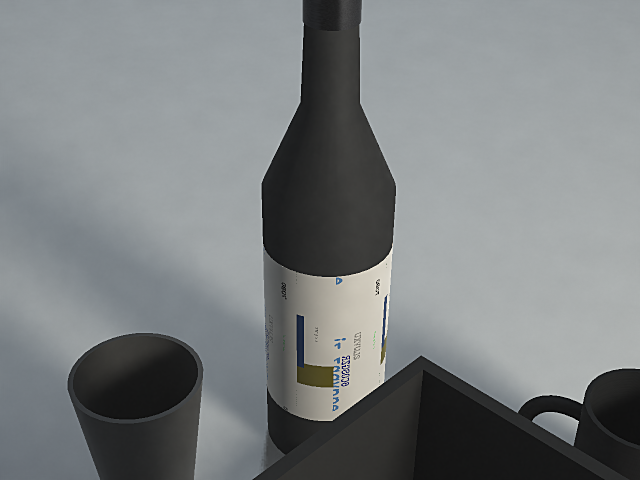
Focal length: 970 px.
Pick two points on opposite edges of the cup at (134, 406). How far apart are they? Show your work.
True size ≈ 6.9 cm
Opposite edges: (73, 406), (199, 406)
Apparent size = 199 − 73 = 126 px
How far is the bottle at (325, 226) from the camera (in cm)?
54.5
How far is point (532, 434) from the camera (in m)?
0.342
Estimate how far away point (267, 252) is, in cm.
55.5
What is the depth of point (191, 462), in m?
0.578
